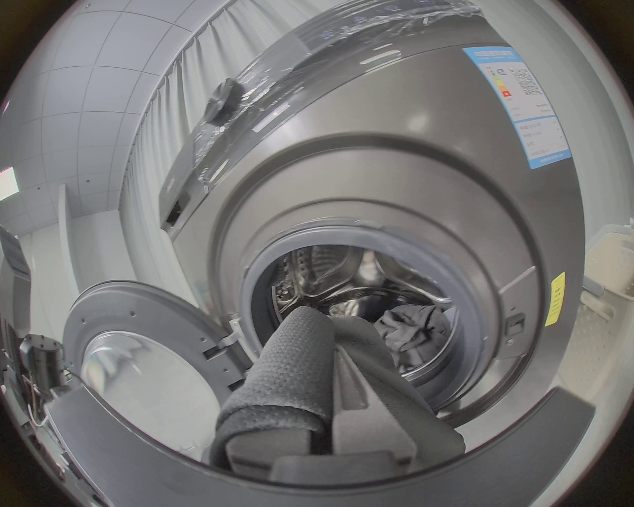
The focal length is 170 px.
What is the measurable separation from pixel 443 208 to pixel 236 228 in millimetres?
216

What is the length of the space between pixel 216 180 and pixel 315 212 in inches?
5.18

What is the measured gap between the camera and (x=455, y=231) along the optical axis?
0.362 ft

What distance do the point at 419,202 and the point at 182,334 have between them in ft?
1.160

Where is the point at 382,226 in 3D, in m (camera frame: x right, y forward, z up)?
(0.052, 0.132, 0.022)

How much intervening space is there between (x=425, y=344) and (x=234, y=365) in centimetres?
35.1

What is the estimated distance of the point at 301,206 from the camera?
159 millimetres

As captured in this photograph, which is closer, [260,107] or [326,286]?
[260,107]

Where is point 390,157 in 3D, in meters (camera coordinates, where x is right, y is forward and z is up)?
(0.054, 0.112, 0.071)

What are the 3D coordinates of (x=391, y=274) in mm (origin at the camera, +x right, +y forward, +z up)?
(187, 410, -53)

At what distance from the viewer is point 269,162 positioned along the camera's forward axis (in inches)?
5.86

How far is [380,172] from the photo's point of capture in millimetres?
120

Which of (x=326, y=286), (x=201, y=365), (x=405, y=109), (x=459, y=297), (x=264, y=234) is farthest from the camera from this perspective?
(x=326, y=286)

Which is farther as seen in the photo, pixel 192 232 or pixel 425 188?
pixel 192 232

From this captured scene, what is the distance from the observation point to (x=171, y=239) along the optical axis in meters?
0.290

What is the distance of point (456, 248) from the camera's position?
113 mm

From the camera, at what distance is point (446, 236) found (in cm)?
11.5

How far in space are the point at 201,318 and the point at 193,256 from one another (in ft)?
0.346

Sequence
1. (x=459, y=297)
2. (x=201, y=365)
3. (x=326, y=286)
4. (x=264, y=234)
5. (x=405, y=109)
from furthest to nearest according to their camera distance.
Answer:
(x=326, y=286), (x=201, y=365), (x=264, y=234), (x=459, y=297), (x=405, y=109)

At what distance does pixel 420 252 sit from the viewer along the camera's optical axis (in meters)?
0.123

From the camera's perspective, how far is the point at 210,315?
29.4 cm

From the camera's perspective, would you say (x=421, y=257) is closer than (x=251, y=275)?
Yes

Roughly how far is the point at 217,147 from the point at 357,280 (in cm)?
42.5
